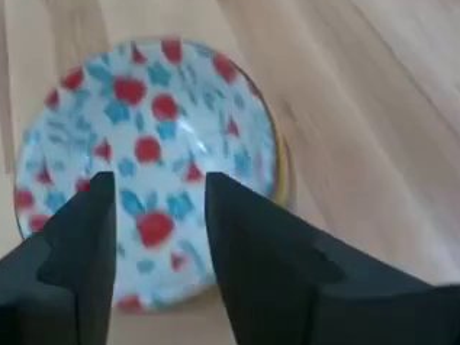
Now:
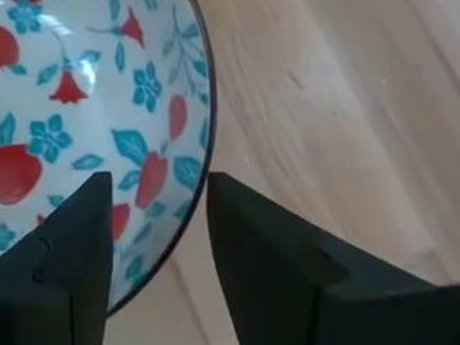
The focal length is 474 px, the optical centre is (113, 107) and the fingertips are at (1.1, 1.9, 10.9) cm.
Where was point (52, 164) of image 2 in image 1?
[181, 223]
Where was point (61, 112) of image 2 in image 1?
[187, 189]
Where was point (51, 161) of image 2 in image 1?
[180, 221]
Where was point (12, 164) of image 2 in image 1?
[154, 225]
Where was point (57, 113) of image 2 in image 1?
[185, 190]
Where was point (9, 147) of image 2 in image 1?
[152, 213]
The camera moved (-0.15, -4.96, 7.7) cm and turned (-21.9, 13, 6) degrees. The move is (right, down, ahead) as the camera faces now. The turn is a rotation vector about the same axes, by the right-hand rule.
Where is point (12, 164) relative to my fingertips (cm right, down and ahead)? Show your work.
Same point in image 1: (154, 225)
Lens distortion: small
Without the rotation = (154, 225) rotated by (21.9, -13, -6) degrees = (47, 42)
Disparity in y = 42 - 164 = -122 px
Pixels from centre = 42 - 107 = -65 px
Depth = (focal length × move down - pixels from centre × move ahead) / disparity = (474 × (-4.96) - (-65) × 7.7) / (-122) = (-2351.04 - (-500.5)) / (-122) = -1850.54 / (-122) = 15.2 cm
Right of the camera = (x - centre x) × depth / focal length = (12 - 113) × 15.2 / 474 = -3.2 cm
Down from the camera = (y - centre y) × depth / focal length = (164 - 107) × 15.2 / 474 = 1.8 cm
From the fingertips = (right, down, depth) - fingertips = (-3.2, 1.8, 15.2) - (1.1, 1.9, 10.9) = (-4.3, -0.1, 4.3) cm
Between the fingers? no
